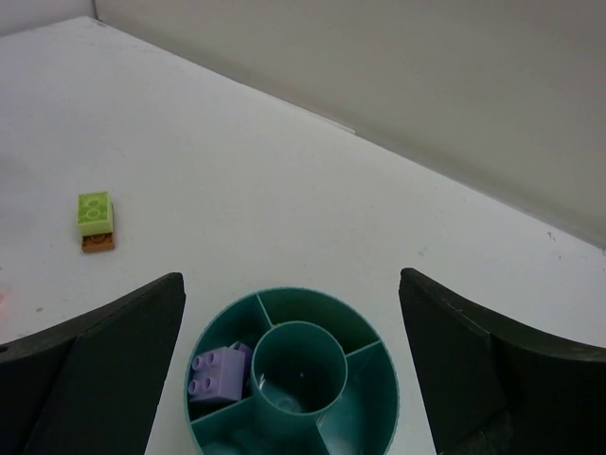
**Which of the two, the stacked lime brick at (x=95, y=211) or the purple brick at (x=215, y=373), is further from the camera? Answer in a sentence.**
Ranking the stacked lime brick at (x=95, y=211) and the purple brick at (x=215, y=373) by depth, the farther comes out as the stacked lime brick.

**How far is the stacked lime brick at (x=95, y=211) away from the teal bowl at (x=294, y=292)? Answer in a sentence.**
The segment joining the stacked lime brick at (x=95, y=211) and the teal bowl at (x=294, y=292) has a length of 10.0 inches.

**I want to know how far pixel (x=328, y=47) is from the camera. Answer in a sentence.**
The image puts pixel (x=328, y=47) at a depth of 23.8 inches.

**From this vantage point, how far off is pixel (x=352, y=207)? Answer in a sentence.**
Seen from the camera, pixel (x=352, y=207) lies at a depth of 20.4 inches.

**Pixel (x=101, y=256) or the teal bowl at (x=294, y=292), which one's closer? Answer in a sentence.**
Of the two, the teal bowl at (x=294, y=292) and pixel (x=101, y=256), the one nearest the camera is the teal bowl at (x=294, y=292).

**How far is it from the purple brick at (x=215, y=373) over to pixel (x=384, y=32)? Answer in a sentence.**
The 3D distance between the purple brick at (x=215, y=373) and pixel (x=384, y=32) comes to 20.5 inches.

**Ranking pixel (x=431, y=409) and pixel (x=384, y=32) by distance from the camera, which comes out farther? Answer in a sentence.**
Of pixel (x=431, y=409) and pixel (x=384, y=32), the one farther from the camera is pixel (x=384, y=32).

**Estimate the distance from the camera to pixel (x=566, y=116). Answer in a sentence.**
By my estimate, pixel (x=566, y=116) is 19.6 inches from the camera.

